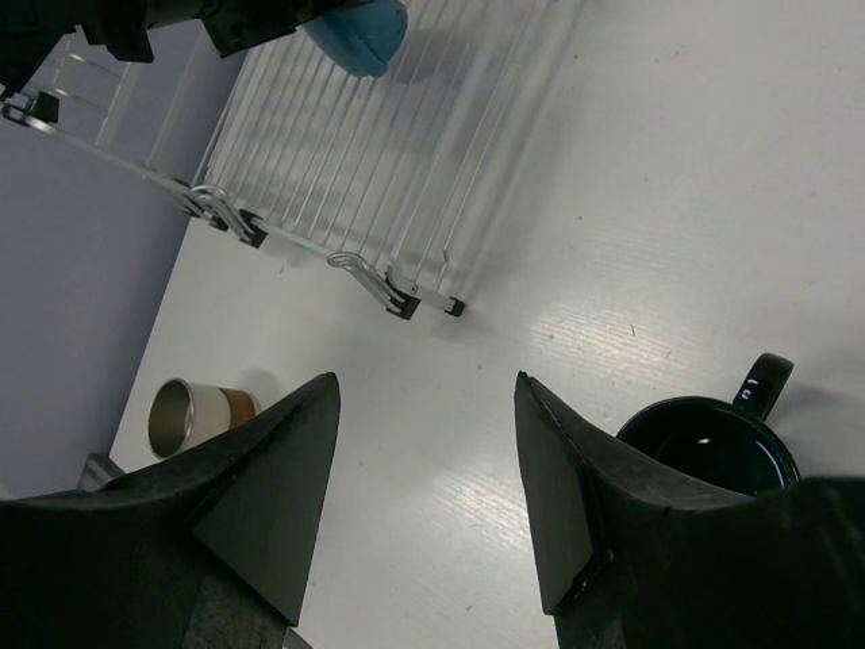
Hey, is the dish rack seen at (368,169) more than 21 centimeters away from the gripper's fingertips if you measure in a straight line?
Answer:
Yes
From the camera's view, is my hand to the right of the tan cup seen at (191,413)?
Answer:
Yes
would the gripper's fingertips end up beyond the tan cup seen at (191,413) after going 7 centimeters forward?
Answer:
No
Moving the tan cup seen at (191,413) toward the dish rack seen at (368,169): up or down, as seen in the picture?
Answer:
Up
